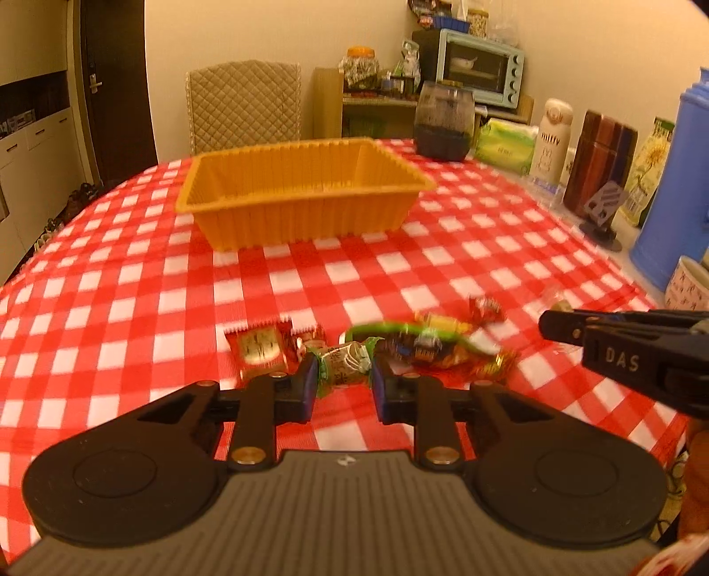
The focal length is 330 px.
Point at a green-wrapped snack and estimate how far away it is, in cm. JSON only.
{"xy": [345, 364], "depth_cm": 14.2}
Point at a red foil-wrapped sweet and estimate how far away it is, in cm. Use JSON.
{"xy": [259, 347], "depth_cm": 21.3}
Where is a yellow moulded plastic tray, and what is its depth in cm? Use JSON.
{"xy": [262, 178], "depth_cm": 46.6}
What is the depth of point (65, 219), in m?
1.872
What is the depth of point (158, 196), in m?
0.465
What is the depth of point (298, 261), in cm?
33.5
